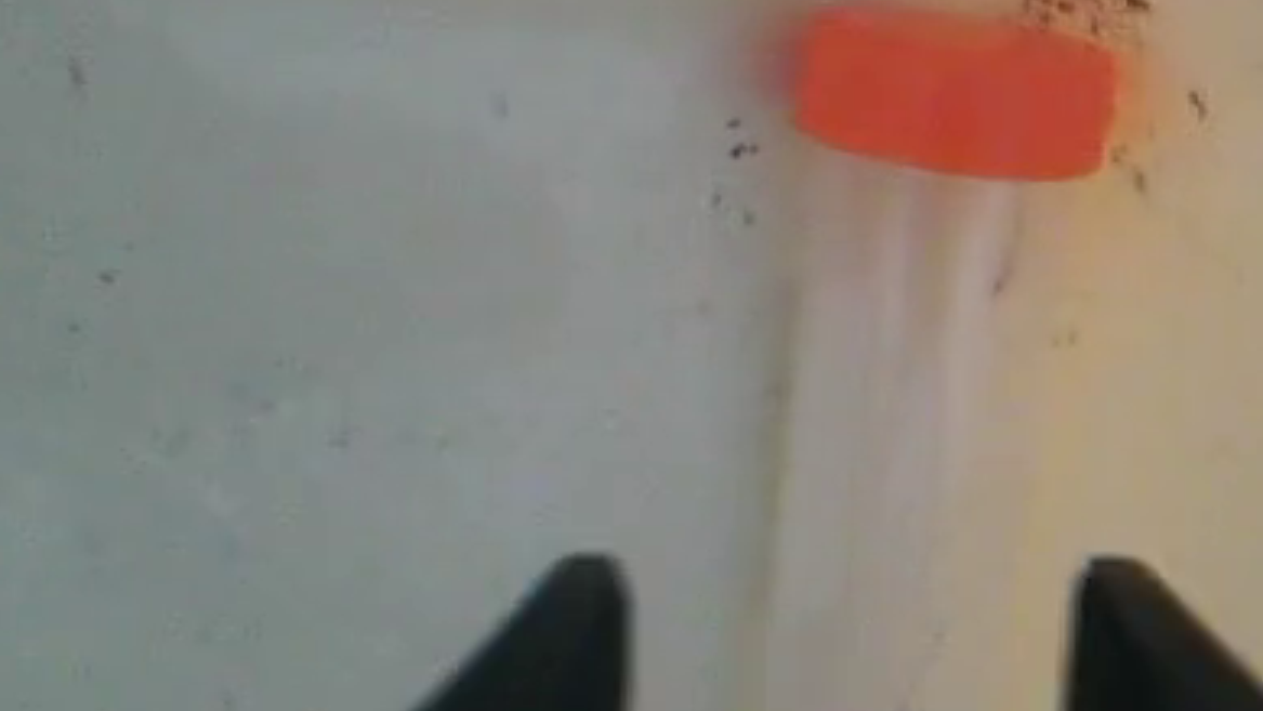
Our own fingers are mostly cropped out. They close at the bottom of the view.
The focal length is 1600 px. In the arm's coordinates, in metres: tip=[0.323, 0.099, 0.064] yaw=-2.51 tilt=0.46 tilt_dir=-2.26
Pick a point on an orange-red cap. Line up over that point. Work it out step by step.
Orange-red cap: pixel (913, 89)
Where the gripper would land: (596, 397)
Error right in the picture: about 0.027 m
Error up in the picture: about 0.037 m
Picture right, in the arm's axes = (cos(yaw), sin(yaw)) = (cos(-2.51), sin(-2.51)) = (-0.807, -0.590)
Picture up, in the arm's axes = (-sin(yaw), cos(yaw)) = (0.590, -0.807)
Move = error right * picture right + error up * picture up = 0.027 * (-0.807, -0.590) + 0.037 * (0.590, -0.807) = (0.000, -0.046) m
Target = tip + move = (0.323, 0.099) + (0.000, -0.046) = (0.323, 0.053) m
Length of the move = sqrt(0.000^2 + (-0.046)^2) = 0.046 m
Lined up to begin with (within 0.02 m)? 0.046 >= 0.02, so no
